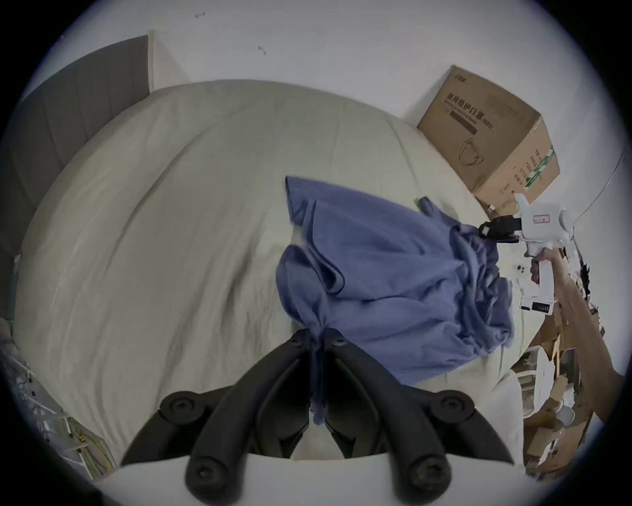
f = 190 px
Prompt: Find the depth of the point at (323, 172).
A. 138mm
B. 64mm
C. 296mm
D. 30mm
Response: C

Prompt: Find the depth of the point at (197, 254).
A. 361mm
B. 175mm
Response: B

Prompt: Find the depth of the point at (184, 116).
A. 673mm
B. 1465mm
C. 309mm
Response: C

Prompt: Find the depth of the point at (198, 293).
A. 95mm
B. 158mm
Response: B

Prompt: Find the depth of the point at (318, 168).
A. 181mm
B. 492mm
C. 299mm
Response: C

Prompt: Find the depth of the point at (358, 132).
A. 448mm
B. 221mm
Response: A

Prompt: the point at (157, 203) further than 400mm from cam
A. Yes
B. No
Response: B

